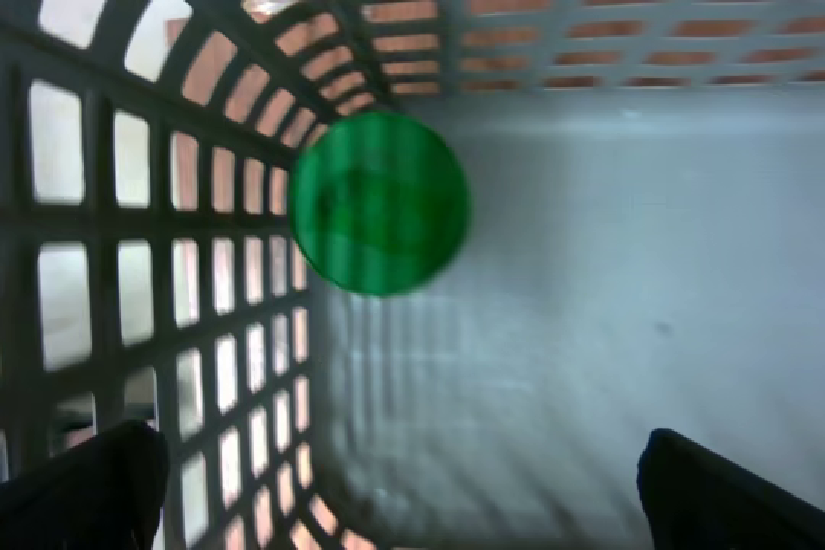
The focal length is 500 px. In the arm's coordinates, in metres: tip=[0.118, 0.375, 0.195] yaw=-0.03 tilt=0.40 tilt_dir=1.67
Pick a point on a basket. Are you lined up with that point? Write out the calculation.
Basket: pixel (430, 419)
Where the gripper would land: (414, 317)
Gap right in the image ≈ 0.010 m
Gap up in the image ≈ -0.055 m
Image right, in the arm's axes = (cos(yaw), sin(yaw)) = (cos(-0.03), sin(-0.03)) = (1.000, -0.030)
Image up, in the arm's axes = (-sin(yaw), cos(yaw)) = (0.030, 1.000)
Move = gap right · image right + gap up · image up = 0.010 · (1.000, -0.030) + (-0.055) · (0.030, 1.000) = (0.008, -0.055) m
Target = tip + move = (0.118, 0.375) + (0.008, -0.055) = (0.126, 0.320) m
Length of the move = √(0.008² + (-0.055)²) = 0.056 m
Lined up (within 0.02 m)? 0.056 ≥ 0.02, so no
